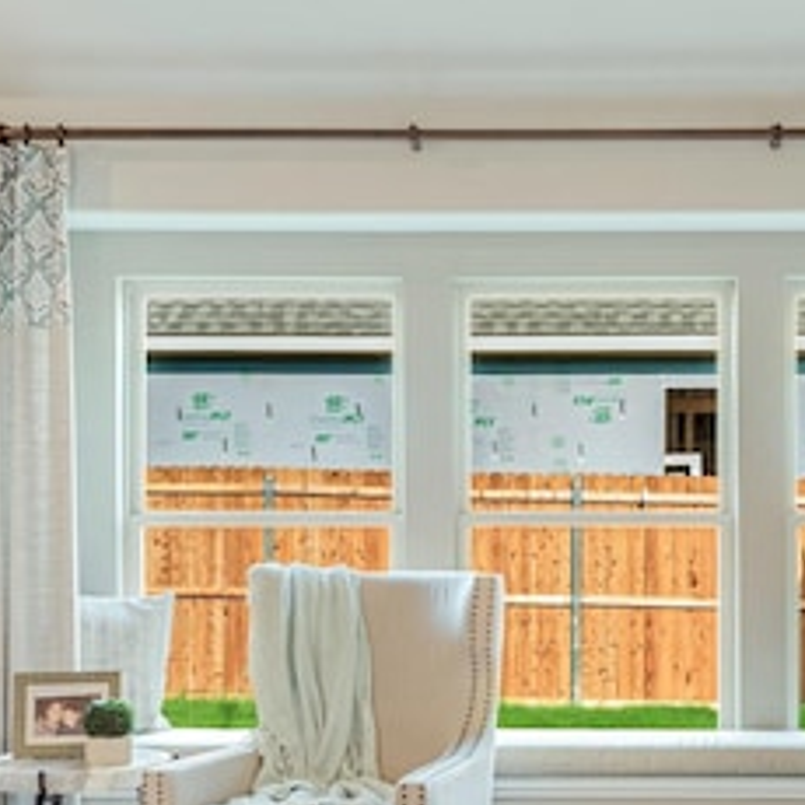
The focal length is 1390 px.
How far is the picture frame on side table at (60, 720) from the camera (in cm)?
346.5
